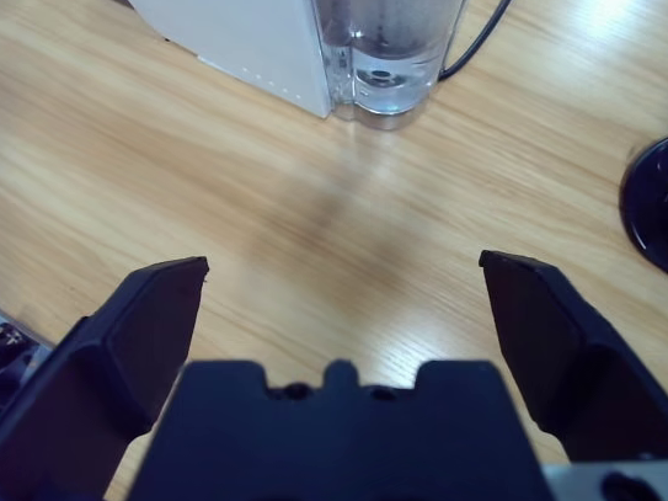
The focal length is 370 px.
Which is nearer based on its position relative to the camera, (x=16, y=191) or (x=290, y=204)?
(x=290, y=204)

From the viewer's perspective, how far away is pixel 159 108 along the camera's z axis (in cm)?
32.2

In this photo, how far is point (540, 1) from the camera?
303mm

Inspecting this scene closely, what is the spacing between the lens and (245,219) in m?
0.301

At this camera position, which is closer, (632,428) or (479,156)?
(632,428)

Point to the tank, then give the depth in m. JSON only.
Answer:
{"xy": [386, 41], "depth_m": 0.201}

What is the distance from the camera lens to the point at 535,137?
0.288 meters

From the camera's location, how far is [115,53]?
0.334m

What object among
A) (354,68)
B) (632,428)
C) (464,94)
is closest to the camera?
(632,428)

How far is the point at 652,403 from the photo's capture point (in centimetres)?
5.8

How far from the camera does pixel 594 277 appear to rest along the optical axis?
0.879 ft

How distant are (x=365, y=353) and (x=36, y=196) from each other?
31.3 cm

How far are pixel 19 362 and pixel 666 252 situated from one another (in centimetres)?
49.8

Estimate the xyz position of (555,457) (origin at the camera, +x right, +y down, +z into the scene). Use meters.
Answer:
(0.153, 0.142, 0.237)

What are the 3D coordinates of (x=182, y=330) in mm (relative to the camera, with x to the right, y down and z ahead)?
(-44, 23, 105)

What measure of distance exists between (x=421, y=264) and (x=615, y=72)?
0.704ft

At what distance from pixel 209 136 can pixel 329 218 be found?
123 millimetres

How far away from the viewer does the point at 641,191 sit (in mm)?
264
